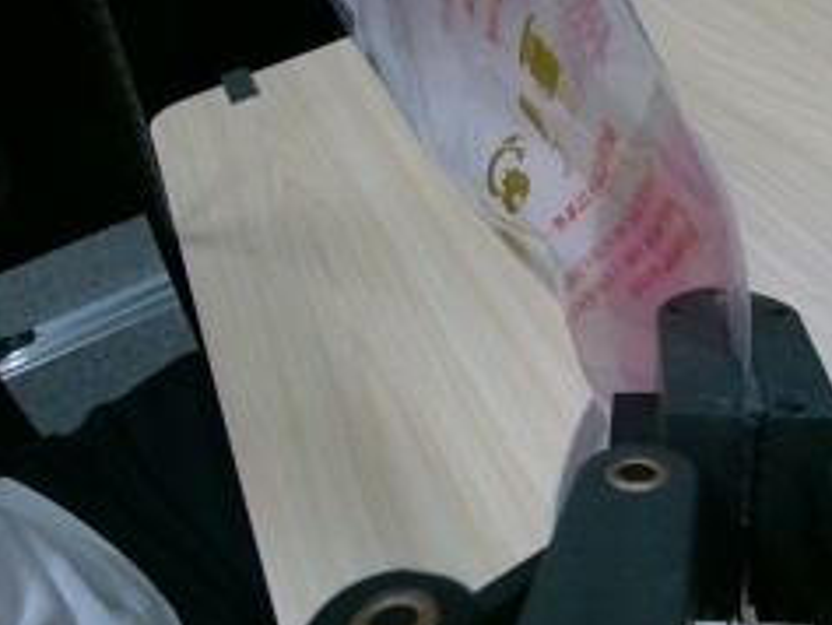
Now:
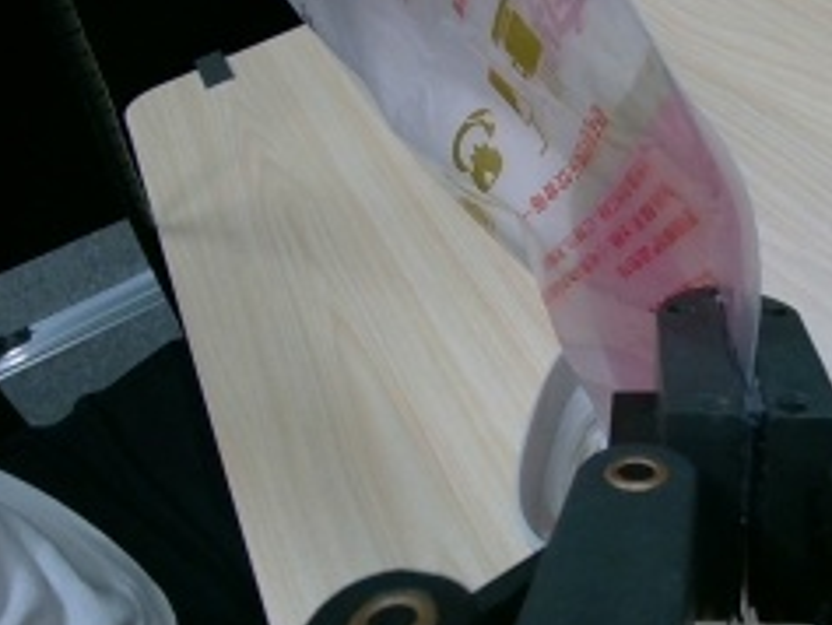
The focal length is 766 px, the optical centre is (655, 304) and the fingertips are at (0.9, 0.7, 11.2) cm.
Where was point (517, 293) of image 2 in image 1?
[539, 321]
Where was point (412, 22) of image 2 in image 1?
[455, 54]
